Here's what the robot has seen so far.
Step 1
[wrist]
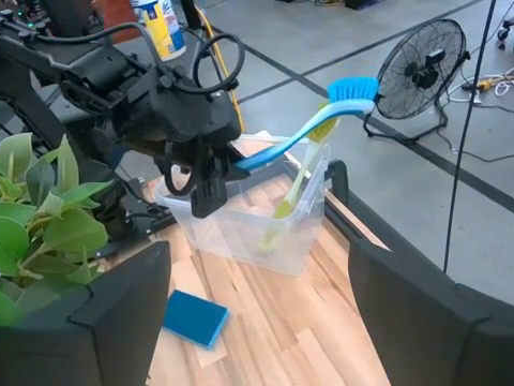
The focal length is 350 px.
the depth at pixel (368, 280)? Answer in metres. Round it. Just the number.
0.1

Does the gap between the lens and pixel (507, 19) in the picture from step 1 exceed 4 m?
no

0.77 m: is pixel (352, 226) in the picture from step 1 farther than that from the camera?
no

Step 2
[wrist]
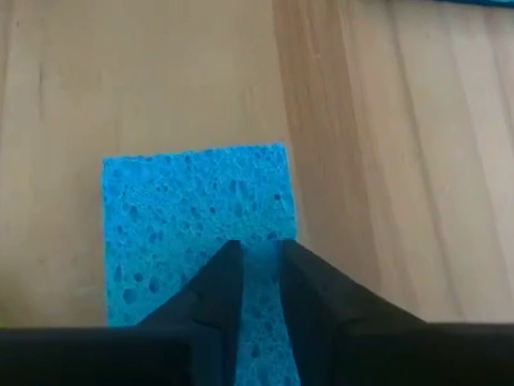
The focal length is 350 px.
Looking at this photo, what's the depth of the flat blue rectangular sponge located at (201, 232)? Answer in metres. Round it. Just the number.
0.1

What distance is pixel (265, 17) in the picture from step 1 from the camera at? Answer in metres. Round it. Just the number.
4.3

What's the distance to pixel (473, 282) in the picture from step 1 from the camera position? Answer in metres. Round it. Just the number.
1.4

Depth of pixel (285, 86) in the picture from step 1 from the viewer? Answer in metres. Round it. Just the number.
2.9

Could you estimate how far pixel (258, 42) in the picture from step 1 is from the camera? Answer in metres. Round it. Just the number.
3.8

